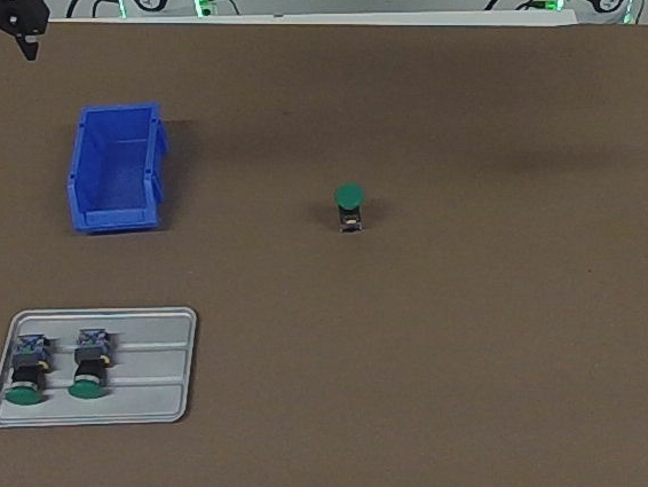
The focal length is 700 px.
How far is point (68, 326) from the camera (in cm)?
91.1
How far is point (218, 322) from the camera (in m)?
0.921
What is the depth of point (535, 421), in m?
0.857
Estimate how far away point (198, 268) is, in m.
0.967
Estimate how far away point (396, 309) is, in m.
0.938
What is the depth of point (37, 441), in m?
0.832
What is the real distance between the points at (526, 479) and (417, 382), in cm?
16.6
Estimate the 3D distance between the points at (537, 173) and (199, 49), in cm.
60.0
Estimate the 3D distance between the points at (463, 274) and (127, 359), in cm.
45.0
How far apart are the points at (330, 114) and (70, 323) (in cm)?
48.3
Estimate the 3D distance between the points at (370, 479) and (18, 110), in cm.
78.0
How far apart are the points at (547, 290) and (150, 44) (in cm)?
76.9
